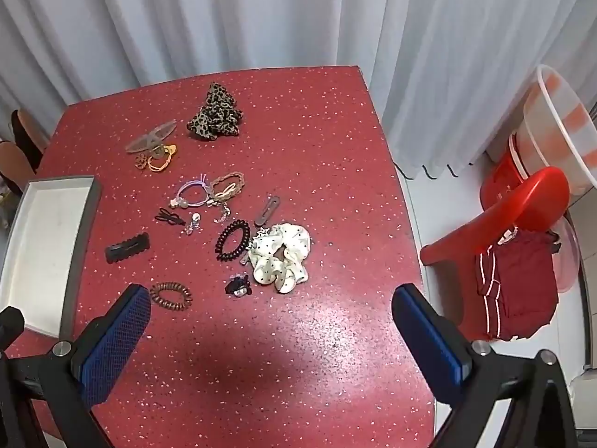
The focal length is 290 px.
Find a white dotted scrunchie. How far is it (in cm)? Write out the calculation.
Position in the image: (286, 273)
Edge pixels: (248, 255), (304, 259)
Apparent size = sqrt((304 - 248)^2 + (259 - 255)^2) = 56 px
Physical size: about 7.3 cm
Distance = focal length * physical size / apparent size = 290 * 7.3 / 56 = 37.8 cm
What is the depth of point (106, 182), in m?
0.46
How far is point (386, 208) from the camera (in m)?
0.41
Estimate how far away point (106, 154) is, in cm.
49.0
